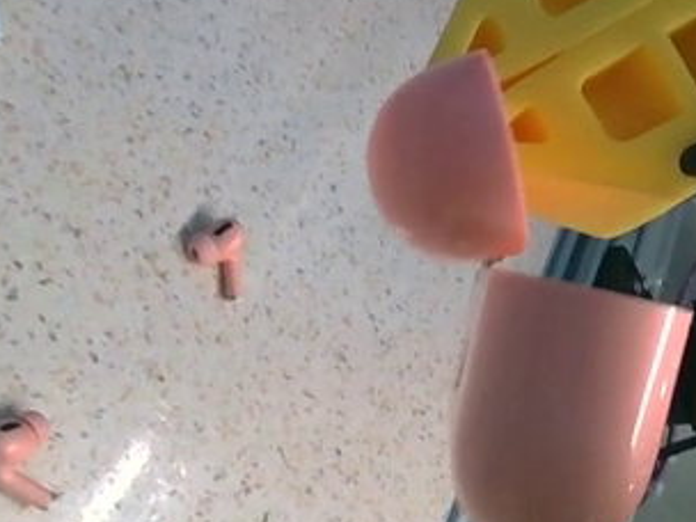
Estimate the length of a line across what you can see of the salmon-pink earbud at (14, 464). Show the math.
Actual size ≈ 2.6 cm
Endpoints: (9, 415), (18, 499)
Size in pixels = √((18 − 9)² + (499 − 415)²) = 84 px
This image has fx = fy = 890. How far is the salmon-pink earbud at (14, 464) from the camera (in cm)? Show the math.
Depth = focal length × actual size ÷ size in pixels = 890 × 2.6 ÷ 84 = 27.5 cm
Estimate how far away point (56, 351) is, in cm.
29.0
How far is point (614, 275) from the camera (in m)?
0.622
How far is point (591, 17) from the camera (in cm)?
11.6
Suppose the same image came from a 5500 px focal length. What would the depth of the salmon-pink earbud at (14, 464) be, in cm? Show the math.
Depth = focal length × actual size ÷ size in pixels = 5500 × 2.6 ÷ 84 = 170.2 cm
